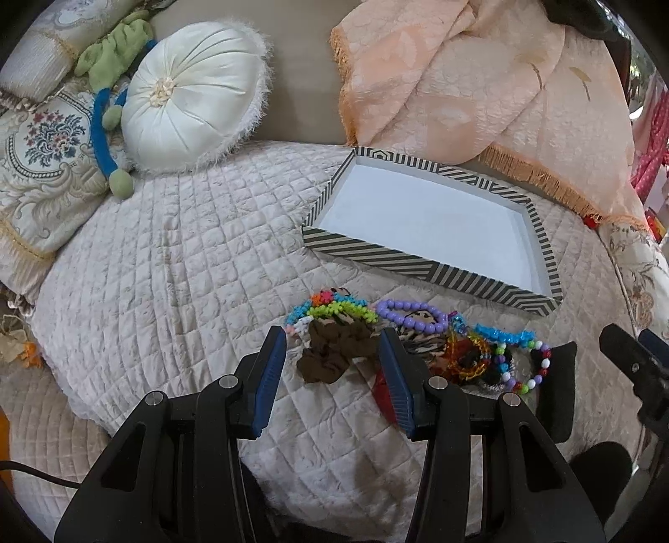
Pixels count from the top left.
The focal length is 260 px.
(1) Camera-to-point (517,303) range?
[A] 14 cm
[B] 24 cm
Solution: [B] 24 cm
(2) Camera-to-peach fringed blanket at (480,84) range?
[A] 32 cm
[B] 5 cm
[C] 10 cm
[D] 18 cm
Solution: [A] 32 cm
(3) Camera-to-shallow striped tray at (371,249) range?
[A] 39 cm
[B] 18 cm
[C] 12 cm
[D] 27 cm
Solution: [D] 27 cm
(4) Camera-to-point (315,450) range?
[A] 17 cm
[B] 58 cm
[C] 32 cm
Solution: [A] 17 cm
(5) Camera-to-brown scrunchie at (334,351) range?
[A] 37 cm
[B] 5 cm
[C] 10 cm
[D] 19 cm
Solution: [D] 19 cm
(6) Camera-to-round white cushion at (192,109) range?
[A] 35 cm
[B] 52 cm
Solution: [A] 35 cm
